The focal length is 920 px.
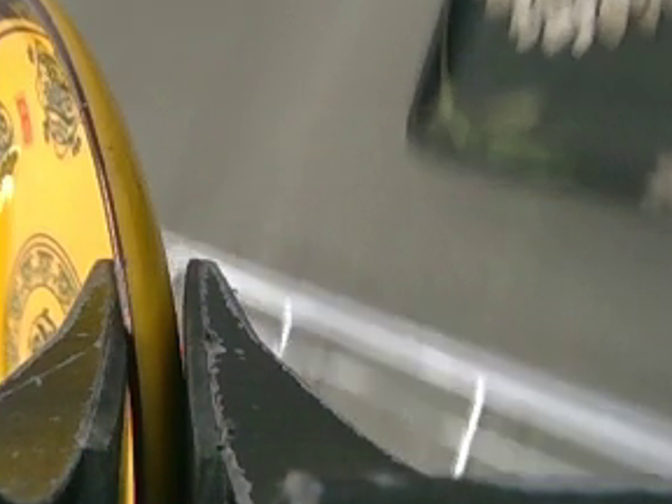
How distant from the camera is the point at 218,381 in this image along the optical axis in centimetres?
9.4

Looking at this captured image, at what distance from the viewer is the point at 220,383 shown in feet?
0.309

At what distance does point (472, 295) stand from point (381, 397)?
6.8 cm

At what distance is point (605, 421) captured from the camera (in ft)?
1.312

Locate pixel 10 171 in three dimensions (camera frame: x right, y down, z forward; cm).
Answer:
(-6.9, -1.7, 18.7)

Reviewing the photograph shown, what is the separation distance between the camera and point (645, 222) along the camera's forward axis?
403 millimetres

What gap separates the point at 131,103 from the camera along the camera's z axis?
0.610m

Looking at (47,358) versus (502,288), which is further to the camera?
(502,288)

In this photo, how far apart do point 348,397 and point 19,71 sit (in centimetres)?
32.3

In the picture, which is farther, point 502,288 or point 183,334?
point 502,288

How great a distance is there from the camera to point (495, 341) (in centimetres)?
43.2

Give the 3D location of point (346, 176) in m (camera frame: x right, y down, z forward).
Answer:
(0.004, -0.041, 0.494)

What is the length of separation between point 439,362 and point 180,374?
0.357 metres

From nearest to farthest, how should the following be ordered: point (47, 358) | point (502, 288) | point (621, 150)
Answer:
point (47, 358) → point (621, 150) → point (502, 288)

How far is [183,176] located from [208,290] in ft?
1.487

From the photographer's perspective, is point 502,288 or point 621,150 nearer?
point 621,150

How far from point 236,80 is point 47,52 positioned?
399 mm

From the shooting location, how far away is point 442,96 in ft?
1.448

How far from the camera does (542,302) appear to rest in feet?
1.387

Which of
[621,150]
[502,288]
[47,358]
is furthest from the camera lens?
[502,288]

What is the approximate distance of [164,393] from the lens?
0.091m

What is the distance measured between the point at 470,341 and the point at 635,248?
0.084 meters

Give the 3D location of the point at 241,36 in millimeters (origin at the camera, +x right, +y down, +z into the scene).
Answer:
(-59, -134, 559)
